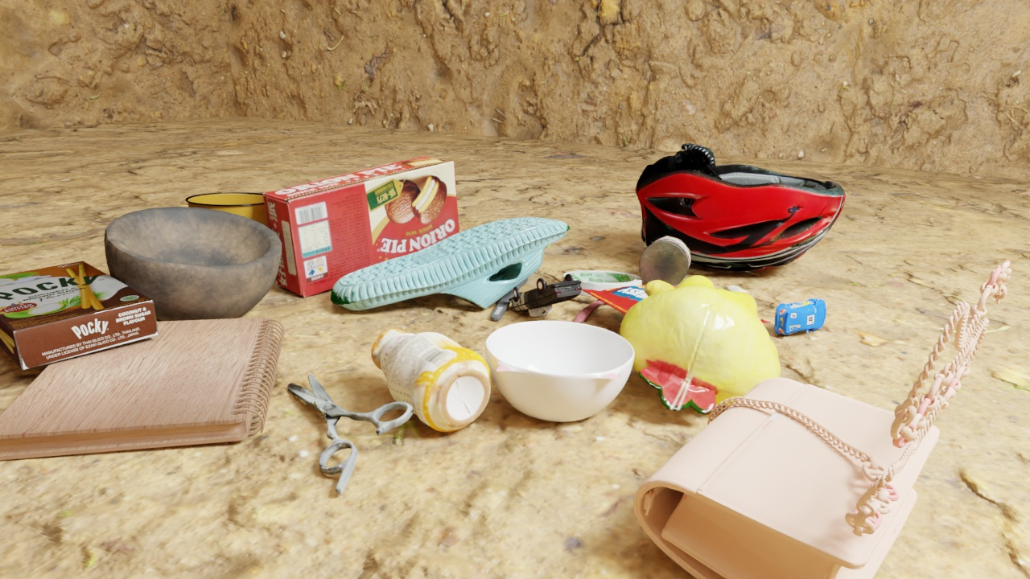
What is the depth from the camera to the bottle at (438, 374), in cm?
55.3
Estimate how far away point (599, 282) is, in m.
0.858
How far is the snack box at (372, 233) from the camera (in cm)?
88.4
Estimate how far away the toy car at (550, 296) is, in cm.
77.1
